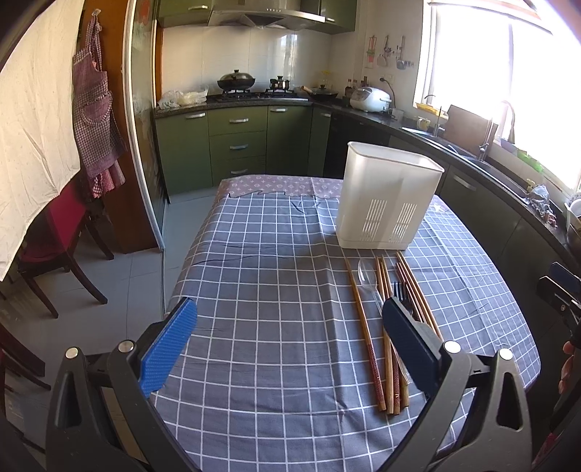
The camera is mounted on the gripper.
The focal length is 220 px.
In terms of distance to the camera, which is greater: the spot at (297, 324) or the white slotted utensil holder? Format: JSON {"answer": "white slotted utensil holder"}
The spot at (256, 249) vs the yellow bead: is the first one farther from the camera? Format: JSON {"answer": null}
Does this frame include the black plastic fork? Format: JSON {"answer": true}
